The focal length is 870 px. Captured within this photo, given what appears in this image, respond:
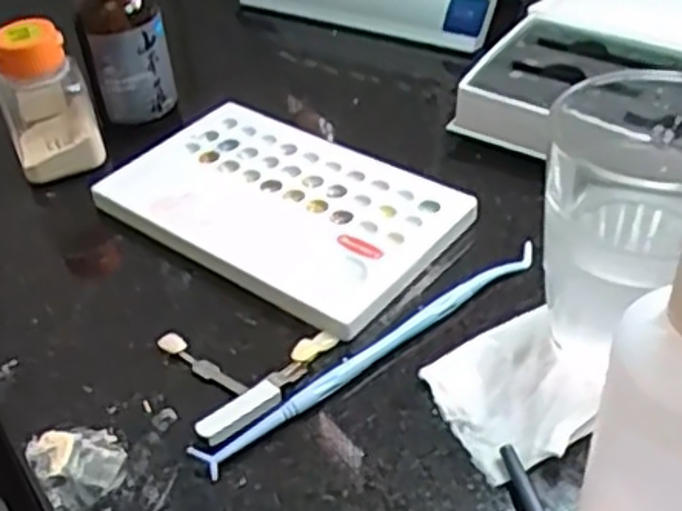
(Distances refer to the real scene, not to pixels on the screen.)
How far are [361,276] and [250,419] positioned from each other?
7.7 cm

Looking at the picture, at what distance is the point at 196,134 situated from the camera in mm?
440

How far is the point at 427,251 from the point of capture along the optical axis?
363 millimetres

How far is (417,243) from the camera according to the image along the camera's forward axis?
36.3 centimetres

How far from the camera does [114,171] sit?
16.62 inches

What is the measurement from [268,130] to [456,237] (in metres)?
0.118

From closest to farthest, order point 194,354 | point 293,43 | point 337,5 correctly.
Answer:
point 194,354
point 337,5
point 293,43

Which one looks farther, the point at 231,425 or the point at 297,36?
the point at 297,36

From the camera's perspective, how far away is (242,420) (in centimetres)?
30.4

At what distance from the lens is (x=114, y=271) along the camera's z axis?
490 millimetres

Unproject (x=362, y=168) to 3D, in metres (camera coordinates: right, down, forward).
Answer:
(0.010, -0.040, 0.402)

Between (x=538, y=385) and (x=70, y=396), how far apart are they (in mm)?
173

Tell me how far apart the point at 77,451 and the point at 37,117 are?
206mm

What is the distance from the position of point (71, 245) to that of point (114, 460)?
19.9 cm

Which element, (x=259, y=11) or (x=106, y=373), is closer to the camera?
(x=106, y=373)

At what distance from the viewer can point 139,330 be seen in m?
0.342

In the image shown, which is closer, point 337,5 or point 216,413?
point 216,413

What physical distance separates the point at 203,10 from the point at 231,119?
1.312ft

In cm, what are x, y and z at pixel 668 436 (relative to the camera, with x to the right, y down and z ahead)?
(7.8, 4.3, 21.2)

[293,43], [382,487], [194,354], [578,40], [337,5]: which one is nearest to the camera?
[382,487]

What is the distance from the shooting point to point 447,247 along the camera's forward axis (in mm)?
372

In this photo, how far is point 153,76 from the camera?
17.57 inches

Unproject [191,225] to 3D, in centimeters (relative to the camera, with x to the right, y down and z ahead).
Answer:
(-6.6, -1.3, 38.2)
